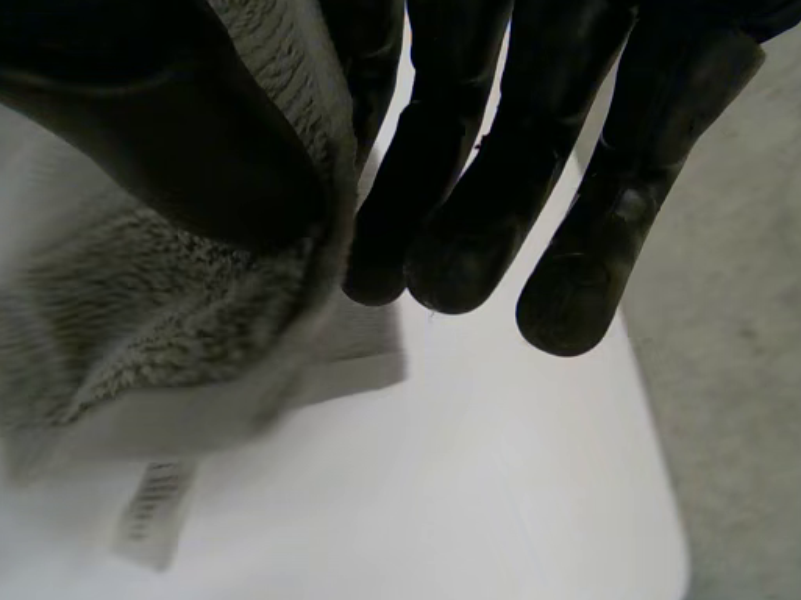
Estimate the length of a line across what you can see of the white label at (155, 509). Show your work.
Real size ~ 2.5 cm
Edges: (129, 502), (184, 518)
Apparent size = sqrt((184 - 129)**2 + (518 - 502)**2) = 57 px
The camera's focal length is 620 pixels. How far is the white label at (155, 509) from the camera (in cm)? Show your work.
Distance from the camera = focal length * real size / apparent size = 620 * 2.5 / 57 = 27.2 cm
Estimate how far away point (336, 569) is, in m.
0.321
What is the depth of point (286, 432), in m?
0.314
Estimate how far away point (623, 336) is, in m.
0.627
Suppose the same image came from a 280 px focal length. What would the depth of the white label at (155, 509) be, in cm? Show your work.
Distance from the camera = focal length * real size / apparent size = 280 * 2.5 / 57 = 12.3 cm
